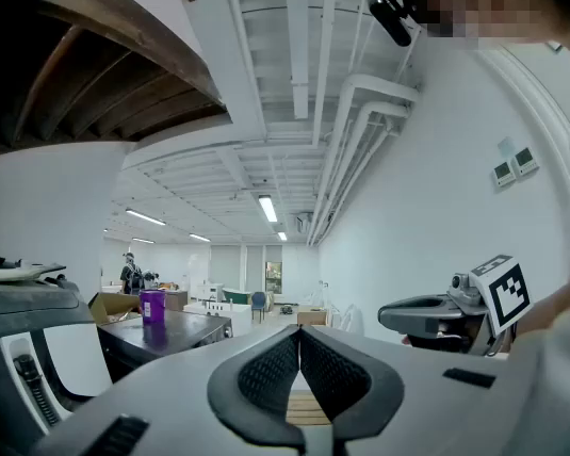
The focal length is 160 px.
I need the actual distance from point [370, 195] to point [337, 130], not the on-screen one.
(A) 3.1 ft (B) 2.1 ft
A
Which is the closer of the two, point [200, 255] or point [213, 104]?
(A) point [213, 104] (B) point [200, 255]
A
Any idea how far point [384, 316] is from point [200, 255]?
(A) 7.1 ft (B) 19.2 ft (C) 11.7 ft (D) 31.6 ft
B
